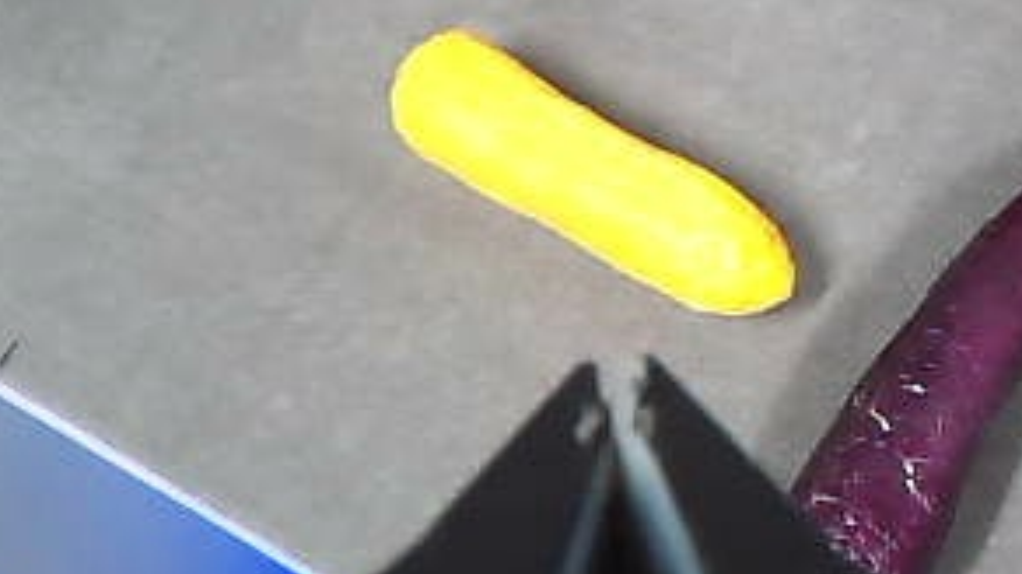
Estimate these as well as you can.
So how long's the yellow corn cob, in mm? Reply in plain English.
It comes to about 130 mm.
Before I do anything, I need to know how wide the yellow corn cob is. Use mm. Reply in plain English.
It measures about 34 mm.
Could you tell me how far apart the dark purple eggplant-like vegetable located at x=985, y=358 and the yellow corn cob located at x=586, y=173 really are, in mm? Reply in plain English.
Looks like 116 mm.
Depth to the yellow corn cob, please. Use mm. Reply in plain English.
It's about 429 mm away.
